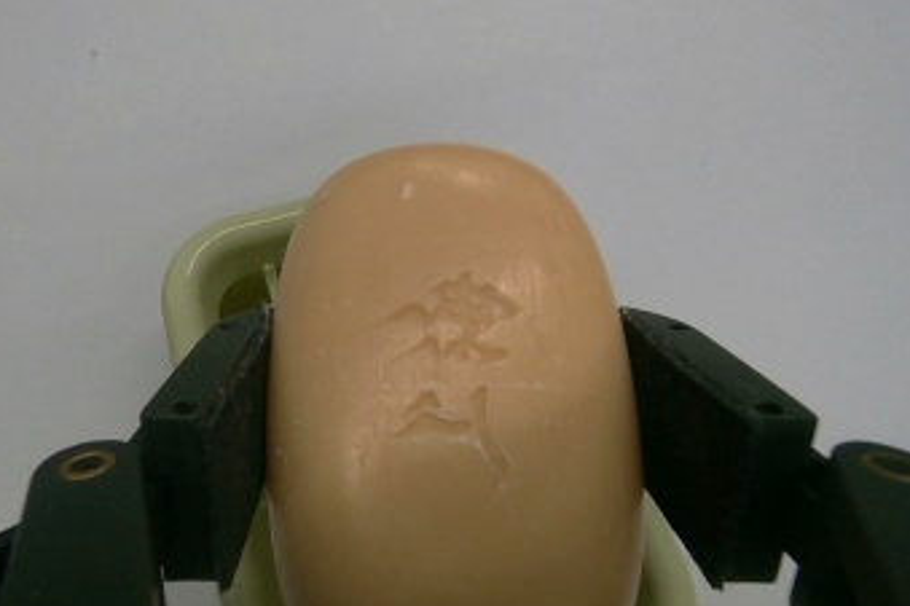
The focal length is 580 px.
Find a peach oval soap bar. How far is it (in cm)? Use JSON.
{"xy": [457, 449], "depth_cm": 7.3}
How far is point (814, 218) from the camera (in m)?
0.186
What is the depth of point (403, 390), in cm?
7.5
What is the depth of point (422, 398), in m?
0.075
